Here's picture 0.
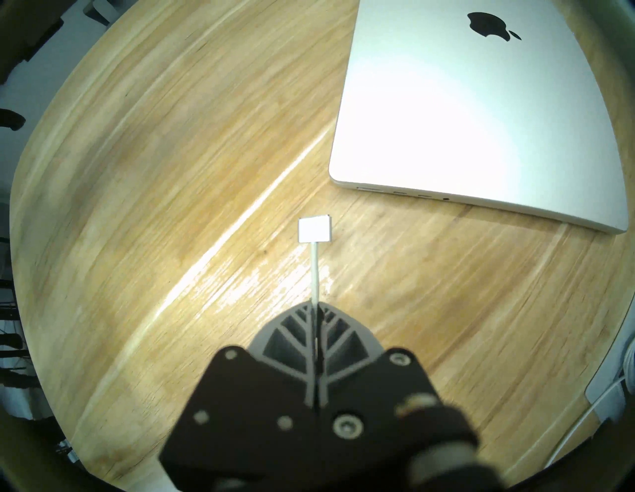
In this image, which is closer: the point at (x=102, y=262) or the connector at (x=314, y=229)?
Weighing the point at (x=102, y=262) against the connector at (x=314, y=229) for camera distance, the nearer is the connector at (x=314, y=229).

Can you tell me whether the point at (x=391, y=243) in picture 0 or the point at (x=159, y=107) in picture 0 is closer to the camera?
Of the point at (x=159, y=107) in picture 0 and the point at (x=391, y=243) in picture 0, the one nearer the lens is the point at (x=391, y=243) in picture 0.

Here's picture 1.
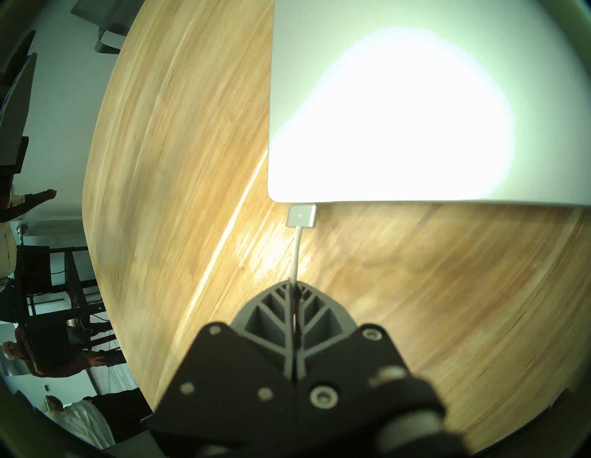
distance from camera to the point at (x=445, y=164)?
The distance between the lens and the point at (x=445, y=164) is 8.8 cm.

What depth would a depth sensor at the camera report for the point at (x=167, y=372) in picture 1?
From the look of it, the point at (x=167, y=372) in picture 1 is 25.7 cm from the camera.

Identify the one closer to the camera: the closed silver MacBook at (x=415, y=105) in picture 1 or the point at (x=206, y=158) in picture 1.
Of the closed silver MacBook at (x=415, y=105) in picture 1 and the point at (x=206, y=158) in picture 1, the one in front from the camera's view is the closed silver MacBook at (x=415, y=105) in picture 1.

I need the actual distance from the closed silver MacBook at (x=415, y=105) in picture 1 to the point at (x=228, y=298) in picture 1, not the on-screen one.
distance from the closed silver MacBook at (x=415, y=105) in picture 1 to the point at (x=228, y=298) in picture 1 is roughly 18.4 cm

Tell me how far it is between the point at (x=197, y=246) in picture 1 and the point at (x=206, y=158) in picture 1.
From the point at (x=197, y=246) in picture 1 to the point at (x=206, y=158) in picture 1 it is 8.1 cm.

